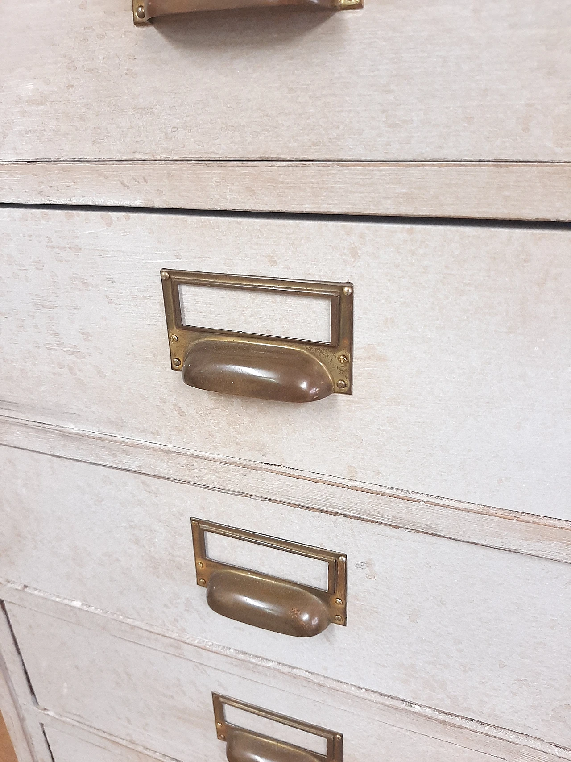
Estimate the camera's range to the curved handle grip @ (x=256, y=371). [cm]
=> 39 cm
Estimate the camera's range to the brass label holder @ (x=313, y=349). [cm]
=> 39 cm
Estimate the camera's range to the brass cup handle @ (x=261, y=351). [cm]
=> 39 cm
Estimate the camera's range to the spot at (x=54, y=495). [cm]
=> 50 cm
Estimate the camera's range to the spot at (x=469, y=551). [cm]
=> 40 cm
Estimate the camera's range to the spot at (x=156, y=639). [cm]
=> 51 cm
